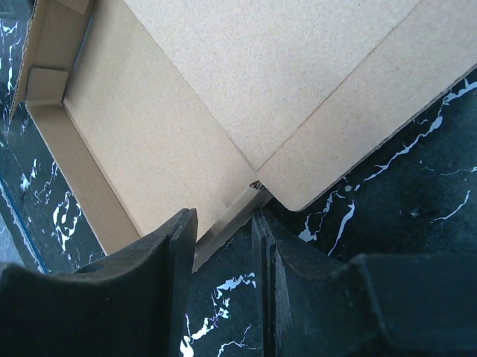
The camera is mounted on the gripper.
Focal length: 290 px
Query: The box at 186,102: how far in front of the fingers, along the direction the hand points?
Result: 6.7 cm
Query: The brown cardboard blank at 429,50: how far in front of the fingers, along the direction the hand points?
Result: 1.2 cm
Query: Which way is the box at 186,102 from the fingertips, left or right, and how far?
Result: left by 2.2 cm
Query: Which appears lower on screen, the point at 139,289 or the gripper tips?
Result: the point at 139,289
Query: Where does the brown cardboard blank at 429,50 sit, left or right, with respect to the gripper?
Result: right
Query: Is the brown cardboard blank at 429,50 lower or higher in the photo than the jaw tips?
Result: higher
